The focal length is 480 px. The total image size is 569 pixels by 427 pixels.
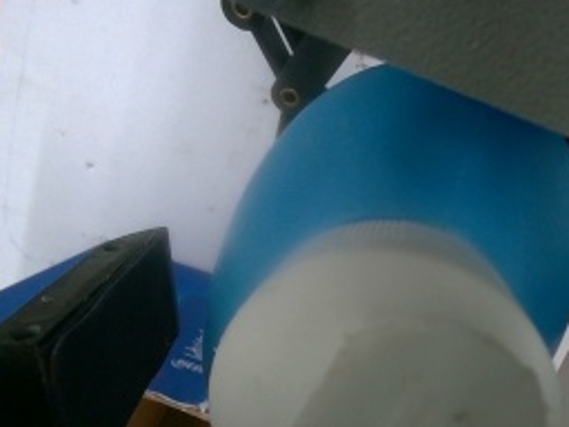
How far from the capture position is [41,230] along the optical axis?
1.383ft

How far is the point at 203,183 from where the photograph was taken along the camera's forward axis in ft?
1.272

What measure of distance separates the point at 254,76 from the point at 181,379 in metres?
0.216

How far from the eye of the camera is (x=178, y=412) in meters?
0.396

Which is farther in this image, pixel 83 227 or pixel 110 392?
pixel 83 227

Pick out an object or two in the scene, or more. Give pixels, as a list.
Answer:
- bottle [385, 303]
- white cap [381, 374]

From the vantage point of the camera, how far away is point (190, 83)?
372 mm

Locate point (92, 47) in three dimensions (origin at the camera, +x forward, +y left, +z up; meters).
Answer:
(0.378, 0.142, 0.124)

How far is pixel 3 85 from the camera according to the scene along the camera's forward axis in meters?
0.398

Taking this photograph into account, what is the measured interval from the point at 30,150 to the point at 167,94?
12.3cm

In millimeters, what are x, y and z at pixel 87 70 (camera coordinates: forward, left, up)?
(383, 147, 108)

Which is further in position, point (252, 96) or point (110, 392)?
point (252, 96)

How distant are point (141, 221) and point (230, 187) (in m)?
0.079

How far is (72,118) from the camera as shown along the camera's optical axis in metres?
0.394

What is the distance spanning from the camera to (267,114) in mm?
366

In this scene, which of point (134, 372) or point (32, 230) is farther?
point (32, 230)

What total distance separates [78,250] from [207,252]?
0.109 m

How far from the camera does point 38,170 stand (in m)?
0.409
